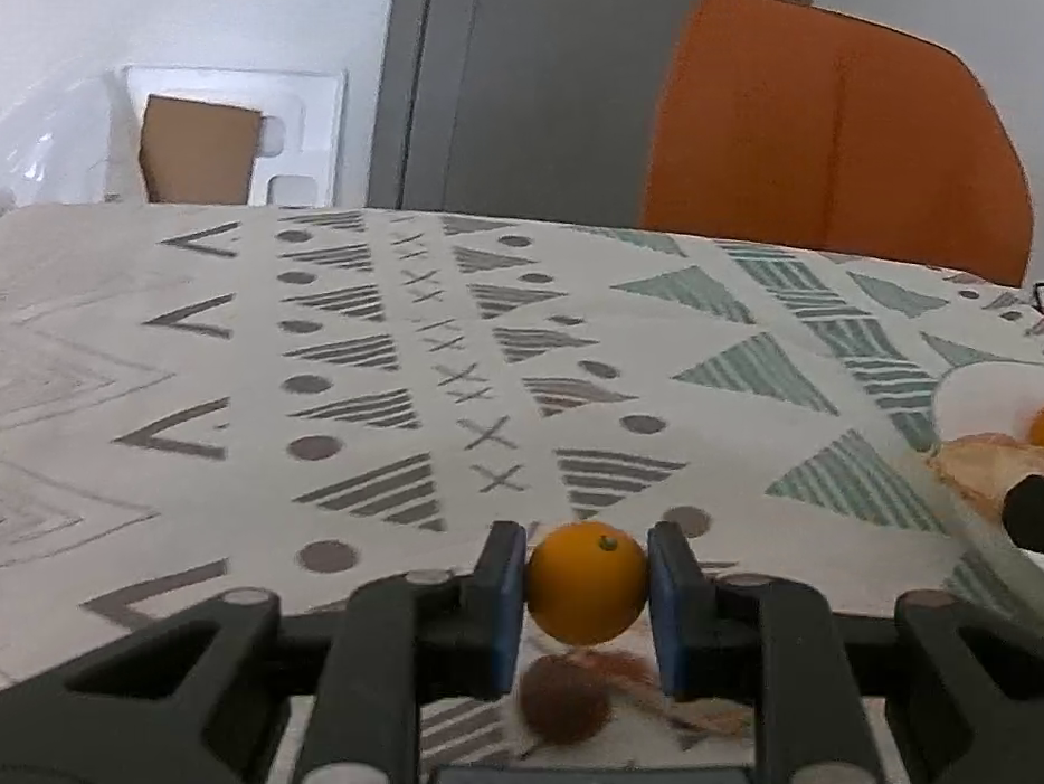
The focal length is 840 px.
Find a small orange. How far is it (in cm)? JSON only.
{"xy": [589, 569], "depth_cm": 13.2}
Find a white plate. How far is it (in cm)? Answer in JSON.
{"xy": [993, 393], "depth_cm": 36.4}
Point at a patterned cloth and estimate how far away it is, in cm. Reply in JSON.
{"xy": [124, 413], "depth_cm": 27.4}
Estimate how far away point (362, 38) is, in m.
1.50
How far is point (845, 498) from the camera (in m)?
0.32
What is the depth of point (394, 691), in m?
0.07
